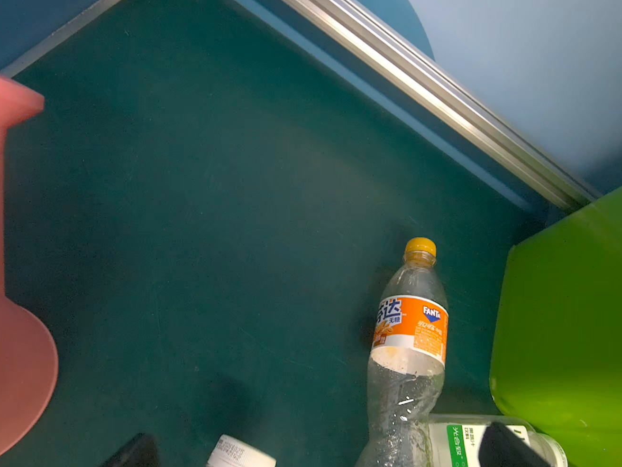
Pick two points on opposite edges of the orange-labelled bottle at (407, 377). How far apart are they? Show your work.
True span: about 6.0 cm
Edge pixels: (367, 375), (443, 380)
Apparent span = sqrt((443 - 367)^2 + (380 - 375)^2) = 76 px
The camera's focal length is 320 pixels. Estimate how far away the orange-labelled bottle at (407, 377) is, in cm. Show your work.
Distance from the camera = focal length * true span / apparent span = 320 * 6.0 / 76 = 25.3 cm
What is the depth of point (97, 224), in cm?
24.4
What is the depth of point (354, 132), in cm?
38.9
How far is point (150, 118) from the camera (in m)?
0.291
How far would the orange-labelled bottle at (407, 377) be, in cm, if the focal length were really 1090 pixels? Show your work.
Distance from the camera = focal length * true span / apparent span = 1090 * 6.0 / 76 = 86.1 cm
